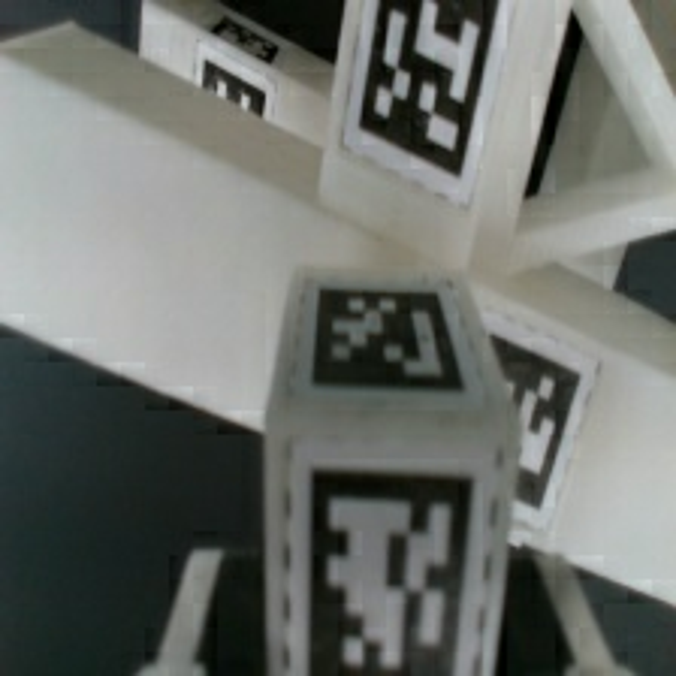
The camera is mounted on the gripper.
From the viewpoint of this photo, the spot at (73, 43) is 10.3 centimetres away.
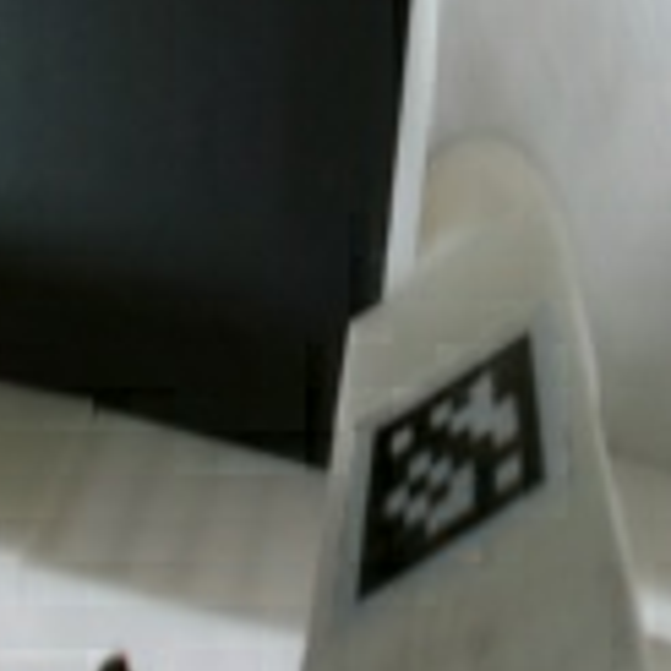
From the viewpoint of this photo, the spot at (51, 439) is 15.6 centimetres away.
